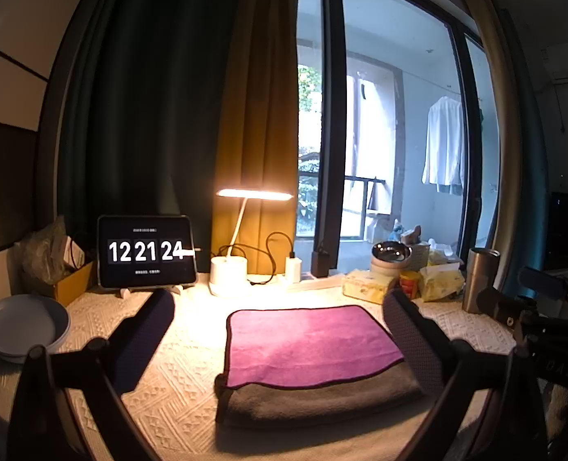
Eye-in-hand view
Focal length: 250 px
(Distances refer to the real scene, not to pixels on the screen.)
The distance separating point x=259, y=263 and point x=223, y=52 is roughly 62.9 cm.
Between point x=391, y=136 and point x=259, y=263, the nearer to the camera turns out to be point x=259, y=263.
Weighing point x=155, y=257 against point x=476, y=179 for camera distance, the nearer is point x=155, y=257.
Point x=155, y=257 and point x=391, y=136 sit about 251.9 cm from each other.
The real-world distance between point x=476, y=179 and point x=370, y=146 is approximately 155.7 cm.
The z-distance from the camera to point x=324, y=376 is 31.7 cm.
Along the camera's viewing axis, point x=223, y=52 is 56.7 cm out.
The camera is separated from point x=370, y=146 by 241.9 cm.
